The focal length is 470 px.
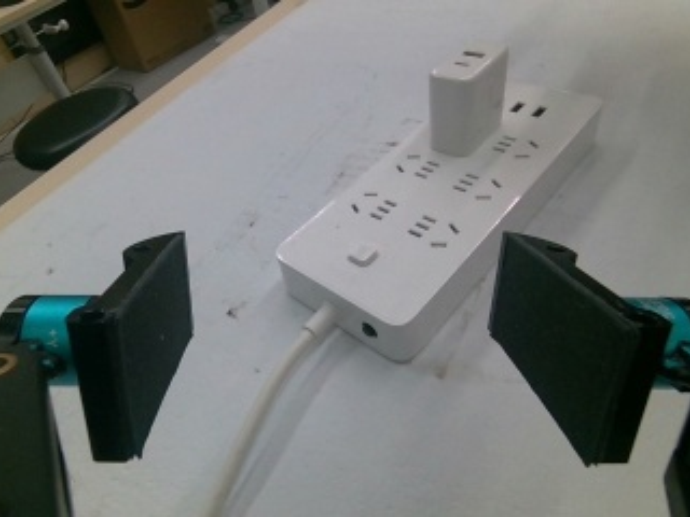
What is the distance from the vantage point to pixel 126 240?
32.5 centimetres

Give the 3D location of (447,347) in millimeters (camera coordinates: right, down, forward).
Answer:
(48, 43, 231)

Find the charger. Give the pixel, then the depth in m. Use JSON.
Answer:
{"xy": [468, 95], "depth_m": 0.258}

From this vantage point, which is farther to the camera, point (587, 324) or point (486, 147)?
point (486, 147)

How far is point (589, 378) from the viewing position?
0.267 feet

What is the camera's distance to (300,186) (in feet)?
1.111

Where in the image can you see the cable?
(268,399)

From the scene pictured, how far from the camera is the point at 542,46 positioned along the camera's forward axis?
0.430 meters

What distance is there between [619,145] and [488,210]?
0.433ft

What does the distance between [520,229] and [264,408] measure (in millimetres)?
170

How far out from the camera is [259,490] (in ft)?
0.636

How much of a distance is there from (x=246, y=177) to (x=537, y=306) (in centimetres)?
29.3

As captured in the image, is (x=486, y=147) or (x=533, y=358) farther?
(x=486, y=147)

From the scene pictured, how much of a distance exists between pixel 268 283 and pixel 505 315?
0.600ft

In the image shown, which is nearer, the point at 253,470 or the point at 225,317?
the point at 253,470

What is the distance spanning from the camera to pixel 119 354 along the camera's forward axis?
2.81 inches

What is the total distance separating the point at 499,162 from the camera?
276 millimetres

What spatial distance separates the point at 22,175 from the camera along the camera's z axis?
1.763 metres

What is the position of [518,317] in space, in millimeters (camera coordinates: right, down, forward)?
(37, 13, 104)
